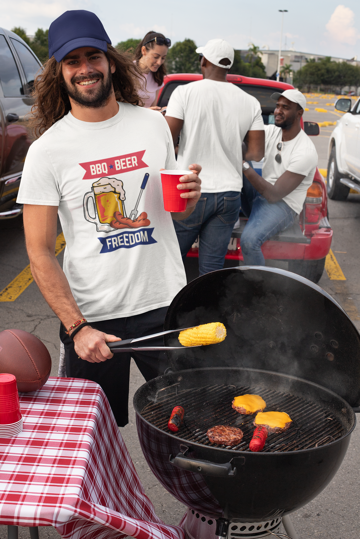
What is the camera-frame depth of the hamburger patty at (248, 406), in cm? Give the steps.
Edges: (232, 403), (265, 407)
Actual size across the view ≈ 14.8 cm
Size in pixels = √((265 − 232)² + (407 − 403)²) = 33 px
Focal length ≈ 470 px
Depth = focal length × actual size ÷ size in pixels = 470 × 14.8 ÷ 33 = 210.8 cm
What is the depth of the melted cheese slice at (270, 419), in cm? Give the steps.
Edges: (254, 419), (291, 420)
Actual size across the view ≈ 15.8 cm
Size in pixels = √((291 − 254)² + (420 − 419)²) = 37 px
Depth = focal length × actual size ÷ size in pixels = 470 × 15.8 ÷ 37 = 200.7 cm
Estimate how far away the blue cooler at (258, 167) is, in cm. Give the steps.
Edges: (261, 160), (261, 176)
Actual size across the view ≈ 18.1 cm
Size in pixels = 176 − 160 = 16 px
Depth = focal length × actual size ÷ size in pixels = 470 × 18.1 ÷ 16 = 531.7 cm
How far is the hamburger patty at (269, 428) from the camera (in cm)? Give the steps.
Edges: (253, 424), (291, 423)
Actual size across the view ≈ 15.7 cm
Size in pixels = √((291 − 253)² + (424 − 423)²) = 38 px
Depth = focal length × actual size ÷ size in pixels = 470 × 15.7 ÷ 38 = 194.2 cm
